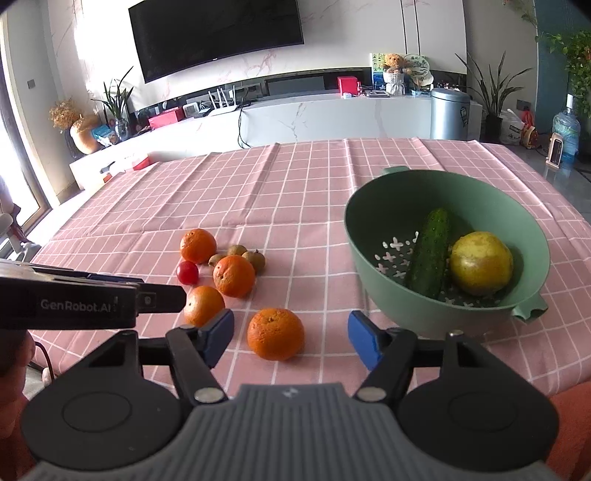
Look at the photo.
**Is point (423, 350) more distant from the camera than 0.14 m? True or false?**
false

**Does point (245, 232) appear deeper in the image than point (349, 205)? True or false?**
true

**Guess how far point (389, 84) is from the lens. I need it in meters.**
around 1.54 m

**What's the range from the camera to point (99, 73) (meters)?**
around 1.57 m

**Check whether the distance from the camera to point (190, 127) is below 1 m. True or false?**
false

